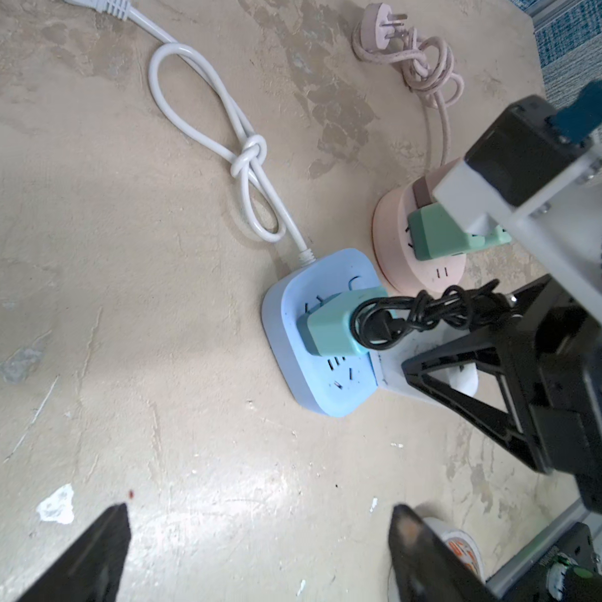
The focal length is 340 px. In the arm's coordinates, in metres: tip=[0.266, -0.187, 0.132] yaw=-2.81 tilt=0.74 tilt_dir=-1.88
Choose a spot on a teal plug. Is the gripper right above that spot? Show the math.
Teal plug: at (324, 324)
Spot straight below the gripper: (157, 403)
Error right in the image ≈ 0.085 m
Error up in the image ≈ 0.044 m
Image right, in the arm's axes = (cos(yaw), sin(yaw)) = (cos(-2.81), sin(-2.81)) = (-0.946, -0.326)
Image up, in the arm's axes = (-sin(yaw), cos(yaw)) = (0.326, -0.946)
Move = error right × image right + error up × image up = 0.085 × (-0.946, -0.326) + 0.044 × (0.326, -0.946) = (-0.066, -0.069) m
Target = tip + move = (0.266, -0.187) + (-0.066, -0.069) = (0.200, -0.256) m
Length of the move = √((-0.066)² + (-0.069)²) = 0.095 m
Lined up (within 0.02 m)? 0.095 ≥ 0.02, so no
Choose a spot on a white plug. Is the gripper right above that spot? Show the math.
White plug: at (381, 26)
Spot straight below the gripper: (157, 403)
Error right in the image ≈ 0.190 m
Error up in the image ≈ 0.301 m
Image right, in the arm's axes = (cos(yaw), sin(yaw)) = (cos(-2.81), sin(-2.81)) = (-0.946, -0.326)
Image up, in the arm's axes = (-sin(yaw), cos(yaw)) = (0.326, -0.946)
Move = error right × image right + error up × image up = 0.190 × (-0.946, -0.326) + 0.301 × (0.326, -0.946) = (-0.082, -0.347) m
Target = tip + move = (0.266, -0.187) + (-0.082, -0.347) = (0.184, -0.534) m
Length of the move = √((-0.082)² + (-0.347)²) = 0.357 m
Lined up (within 0.02 m)? 0.357 ≥ 0.02, so no
